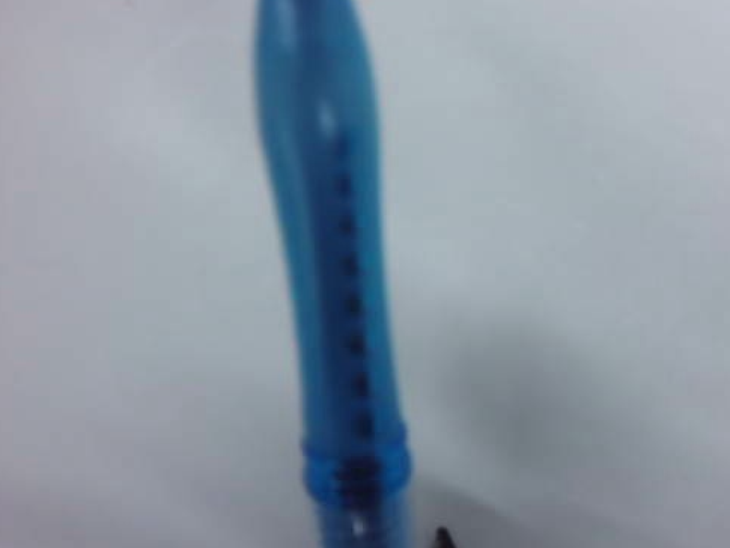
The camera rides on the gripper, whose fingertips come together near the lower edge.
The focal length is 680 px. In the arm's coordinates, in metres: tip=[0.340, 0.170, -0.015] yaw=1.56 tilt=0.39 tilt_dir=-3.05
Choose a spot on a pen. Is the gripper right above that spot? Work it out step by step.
Pen: pixel (315, 86)
Spot straight below the gripper: (418, 446)
Offset right in the image ~ -0.018 m
Offset up in the image ~ 0.065 m
Image right, in the arm's axes = (cos(yaw), sin(yaw)) = (cos(1.56), sin(1.56)) = (0.011, 1.000)
Image up, in the arm's axes = (-sin(yaw), cos(yaw)) = (-1.000, 0.011)
Move = offset right * image right + offset up * image up = -0.018 * (0.011, 1.000) + 0.065 * (-1.000, 0.011) = (-0.065, -0.017) m
New position = tip + move = (0.340, 0.170) + (-0.065, -0.017) = (0.275, 0.153) m
Length of the move = sqrt((-0.065)**2 + (-0.017)**2) = 0.067 m
Lined up (within 0.02 m)? 0.067 >= 0.02, so no
